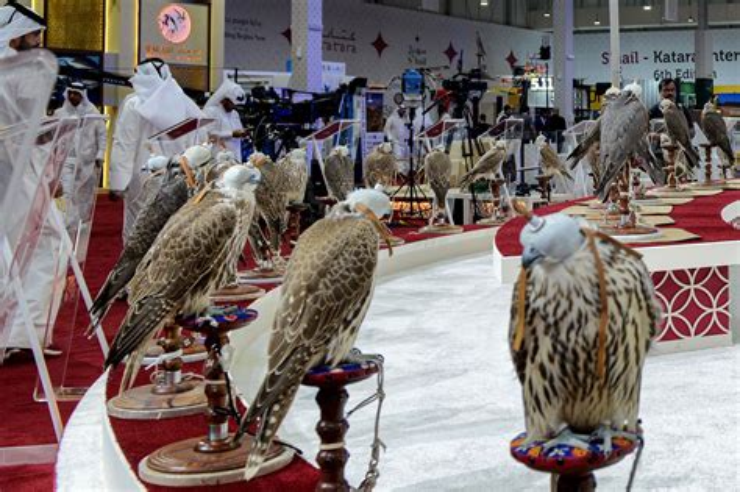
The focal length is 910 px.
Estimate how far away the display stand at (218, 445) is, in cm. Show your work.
Opposite edges: (221, 310), (220, 484)
Real span ≈ 33.5 cm
Apparent span = √((221 - 220)² + (484 - 310)²) = 174 px
Depth = focal length · real span / apparent span = 910 · 33.5 / 174 = 175.2 cm
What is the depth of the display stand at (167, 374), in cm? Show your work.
Opposite edges: (107, 401), (206, 400)
Real span ≈ 24.1 cm
Apparent span = √((206 - 107)² + (401 - 400)²) = 99 px
Depth = focal length · real span / apparent span = 910 · 24.1 / 99 = 221.5 cm
